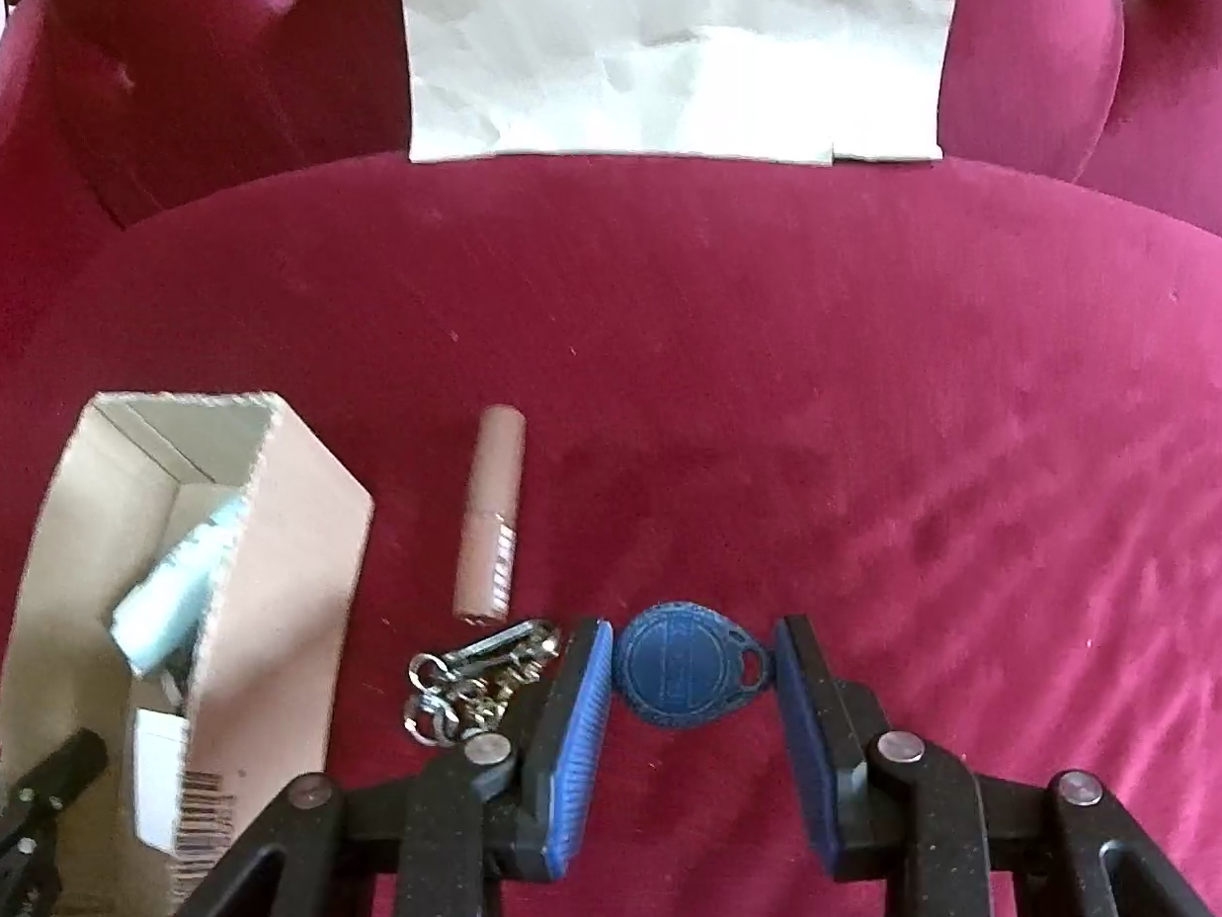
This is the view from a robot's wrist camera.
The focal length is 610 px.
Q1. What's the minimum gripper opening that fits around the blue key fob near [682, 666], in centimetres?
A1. 2.9 centimetres

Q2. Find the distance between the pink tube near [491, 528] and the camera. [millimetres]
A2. 183 millimetres

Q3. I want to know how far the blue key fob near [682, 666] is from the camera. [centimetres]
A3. 12.1 centimetres

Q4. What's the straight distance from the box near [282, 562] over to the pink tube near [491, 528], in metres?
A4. 0.068 metres

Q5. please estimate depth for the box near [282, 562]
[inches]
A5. 5.6 inches

